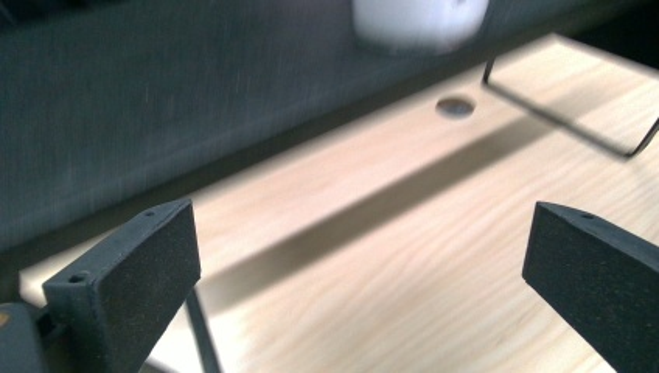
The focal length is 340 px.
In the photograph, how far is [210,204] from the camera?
40.4 centimetres

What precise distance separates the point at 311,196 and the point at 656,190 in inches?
14.04

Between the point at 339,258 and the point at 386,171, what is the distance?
0.126 meters

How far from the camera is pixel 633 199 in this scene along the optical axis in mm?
337

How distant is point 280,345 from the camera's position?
287mm

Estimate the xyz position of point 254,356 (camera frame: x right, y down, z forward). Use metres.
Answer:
(-0.064, 0.143, 0.283)

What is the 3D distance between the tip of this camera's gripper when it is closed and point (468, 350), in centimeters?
22.0

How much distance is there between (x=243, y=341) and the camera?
11.51 inches

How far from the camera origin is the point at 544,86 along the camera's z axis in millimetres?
473

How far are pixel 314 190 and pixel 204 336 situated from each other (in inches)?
7.41

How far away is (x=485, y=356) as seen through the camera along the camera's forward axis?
0.860 feet

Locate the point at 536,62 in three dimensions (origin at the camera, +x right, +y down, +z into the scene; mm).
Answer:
(318, -190, 514)

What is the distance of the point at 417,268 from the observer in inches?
12.51

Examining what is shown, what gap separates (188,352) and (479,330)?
0.247 meters

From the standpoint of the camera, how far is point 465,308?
0.945 ft

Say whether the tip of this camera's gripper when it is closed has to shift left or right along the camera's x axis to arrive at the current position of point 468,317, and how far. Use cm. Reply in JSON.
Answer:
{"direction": "right", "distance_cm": 10.7}

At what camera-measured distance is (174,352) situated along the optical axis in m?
0.293

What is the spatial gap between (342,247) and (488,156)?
209 millimetres

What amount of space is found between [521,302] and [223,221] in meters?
0.307

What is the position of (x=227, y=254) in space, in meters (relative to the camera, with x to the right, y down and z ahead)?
(-0.107, 0.071, 0.354)

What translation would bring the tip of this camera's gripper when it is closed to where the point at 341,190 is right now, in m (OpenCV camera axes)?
(0.004, -0.003, 0.279)

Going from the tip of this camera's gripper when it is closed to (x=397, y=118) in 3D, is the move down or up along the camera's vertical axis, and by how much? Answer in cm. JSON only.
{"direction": "up", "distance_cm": 10.2}
